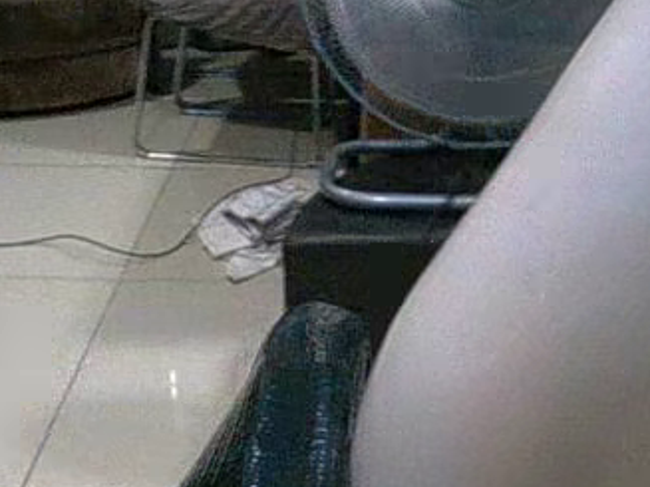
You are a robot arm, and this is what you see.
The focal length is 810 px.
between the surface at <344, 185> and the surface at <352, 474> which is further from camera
the surface at <344, 185>
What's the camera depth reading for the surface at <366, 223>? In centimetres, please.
91.8 cm
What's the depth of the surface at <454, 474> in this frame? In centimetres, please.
5.8 cm
